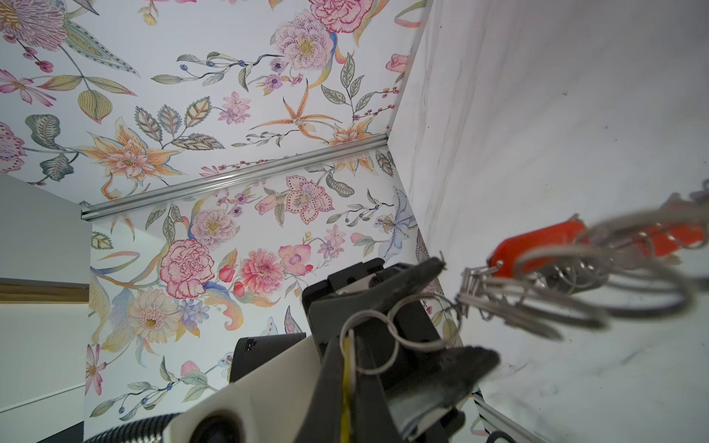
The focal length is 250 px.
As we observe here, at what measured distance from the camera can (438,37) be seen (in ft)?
1.458

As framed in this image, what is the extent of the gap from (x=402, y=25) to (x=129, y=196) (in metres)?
0.876

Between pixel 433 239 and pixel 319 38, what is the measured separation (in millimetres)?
508

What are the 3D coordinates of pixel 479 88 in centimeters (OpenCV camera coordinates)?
(20.5, -17.3, 37.9)

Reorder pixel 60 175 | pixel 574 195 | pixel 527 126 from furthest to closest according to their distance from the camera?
pixel 60 175 → pixel 527 126 → pixel 574 195

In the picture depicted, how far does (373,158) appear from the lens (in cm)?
86.2

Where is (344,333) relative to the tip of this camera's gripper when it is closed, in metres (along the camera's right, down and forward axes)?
(0.001, 0.006, 0.026)

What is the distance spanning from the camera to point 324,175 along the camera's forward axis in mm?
836

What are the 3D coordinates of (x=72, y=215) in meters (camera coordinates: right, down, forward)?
(-0.827, 0.017, 0.749)

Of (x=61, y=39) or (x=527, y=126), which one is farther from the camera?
(x=61, y=39)

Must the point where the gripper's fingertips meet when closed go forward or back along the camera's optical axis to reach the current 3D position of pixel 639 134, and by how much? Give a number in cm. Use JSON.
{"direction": "forward", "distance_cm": 12.1}

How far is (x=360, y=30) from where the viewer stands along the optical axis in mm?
510

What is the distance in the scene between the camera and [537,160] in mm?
314

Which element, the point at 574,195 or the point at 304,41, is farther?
the point at 304,41

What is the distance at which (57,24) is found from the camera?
1.206 feet

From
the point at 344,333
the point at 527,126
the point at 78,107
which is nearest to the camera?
the point at 344,333

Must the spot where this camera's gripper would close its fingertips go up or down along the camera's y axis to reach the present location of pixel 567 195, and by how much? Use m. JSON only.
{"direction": "up", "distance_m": 0.066}

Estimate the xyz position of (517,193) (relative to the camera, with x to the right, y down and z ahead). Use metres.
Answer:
(0.247, -0.022, 0.355)

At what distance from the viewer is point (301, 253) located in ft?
2.465

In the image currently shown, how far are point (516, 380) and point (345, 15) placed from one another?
71.5 cm

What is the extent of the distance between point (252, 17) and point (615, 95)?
51.0 centimetres

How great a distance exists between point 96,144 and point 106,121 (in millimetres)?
84

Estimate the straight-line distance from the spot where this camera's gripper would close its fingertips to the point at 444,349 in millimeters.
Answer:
70

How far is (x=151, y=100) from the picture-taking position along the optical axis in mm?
513

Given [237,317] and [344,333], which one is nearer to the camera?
[344,333]

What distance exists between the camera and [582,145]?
0.260 m

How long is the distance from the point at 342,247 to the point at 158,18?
612mm
